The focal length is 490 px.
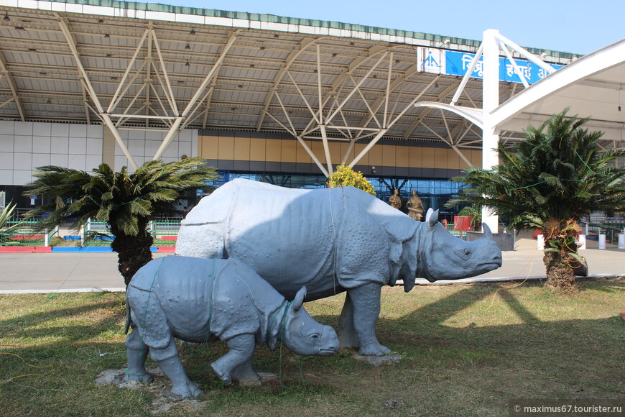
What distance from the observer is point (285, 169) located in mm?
33812

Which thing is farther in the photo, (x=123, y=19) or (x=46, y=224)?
(x=123, y=19)

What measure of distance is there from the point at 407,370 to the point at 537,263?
39.5 feet

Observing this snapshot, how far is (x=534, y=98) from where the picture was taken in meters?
16.3

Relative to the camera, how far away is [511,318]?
8219 millimetres

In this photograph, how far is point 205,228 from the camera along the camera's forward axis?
5.25m

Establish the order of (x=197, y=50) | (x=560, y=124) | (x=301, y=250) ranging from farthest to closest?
(x=197, y=50)
(x=560, y=124)
(x=301, y=250)

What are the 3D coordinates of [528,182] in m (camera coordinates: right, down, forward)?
(4.45, -0.53, 10.06)

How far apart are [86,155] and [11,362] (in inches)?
1065

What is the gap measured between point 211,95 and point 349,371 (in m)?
24.7

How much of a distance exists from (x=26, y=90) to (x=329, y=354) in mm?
27663

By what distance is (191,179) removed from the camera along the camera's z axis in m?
8.14

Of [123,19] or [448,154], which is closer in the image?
[123,19]

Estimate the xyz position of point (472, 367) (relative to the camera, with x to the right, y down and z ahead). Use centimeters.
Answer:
(181, 179, 553)

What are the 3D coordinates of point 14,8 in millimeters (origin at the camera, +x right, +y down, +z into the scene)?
(-10749, -7179, 17594)

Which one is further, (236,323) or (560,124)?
(560,124)

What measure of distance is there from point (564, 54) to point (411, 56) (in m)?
8.10

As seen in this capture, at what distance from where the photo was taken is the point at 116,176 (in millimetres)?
7496

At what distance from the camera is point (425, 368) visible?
5.43 metres

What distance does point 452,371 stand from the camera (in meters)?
5.36

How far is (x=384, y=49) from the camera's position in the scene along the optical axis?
22656mm

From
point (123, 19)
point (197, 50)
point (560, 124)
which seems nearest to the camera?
point (560, 124)

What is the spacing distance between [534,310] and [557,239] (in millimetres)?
2125
